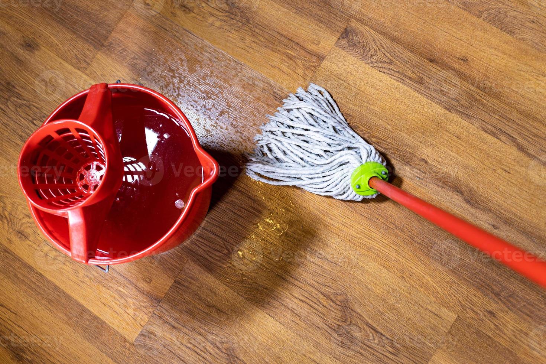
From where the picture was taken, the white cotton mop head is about 1098 millimeters away.
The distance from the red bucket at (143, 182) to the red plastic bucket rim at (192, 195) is 164 millimeters.
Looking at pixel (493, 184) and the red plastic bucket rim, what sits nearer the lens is the red plastic bucket rim.
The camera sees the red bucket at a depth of 1086 millimeters.
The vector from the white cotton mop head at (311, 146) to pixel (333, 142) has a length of 41 millimeters.
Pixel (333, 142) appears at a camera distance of 1097 millimeters.
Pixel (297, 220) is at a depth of 1154 millimeters.
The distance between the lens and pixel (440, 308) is 1130 millimeters.
